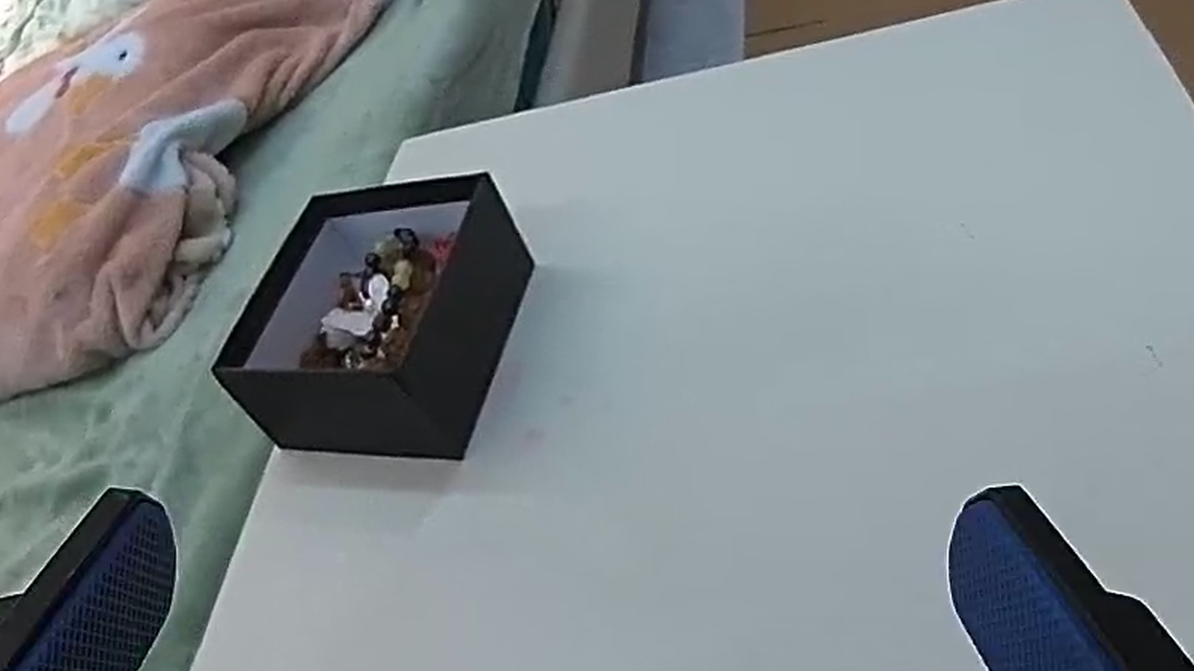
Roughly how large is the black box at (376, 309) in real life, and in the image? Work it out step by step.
Real size ≈ 13.3 cm
Edges: (325, 451), (423, 181)
Size in the image = √((423 − 325)² + (451 − 181)²) = 287 px
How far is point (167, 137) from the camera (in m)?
0.594
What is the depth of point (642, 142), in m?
0.489
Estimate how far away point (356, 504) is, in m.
0.376
